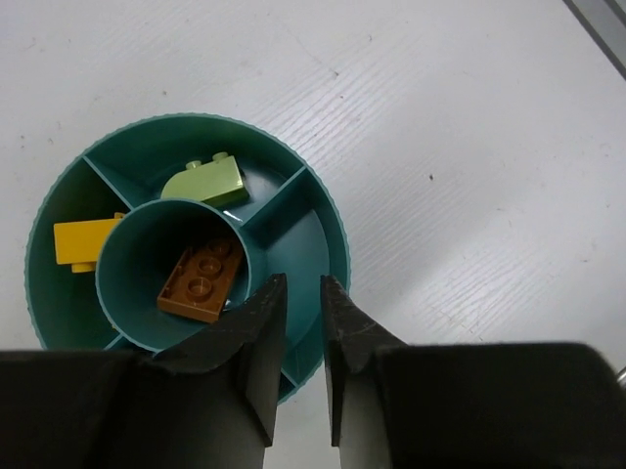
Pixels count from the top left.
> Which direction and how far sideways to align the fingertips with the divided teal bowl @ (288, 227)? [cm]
Close to 1.2cm left.
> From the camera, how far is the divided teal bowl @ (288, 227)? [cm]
Somewhere near 24.7cm.
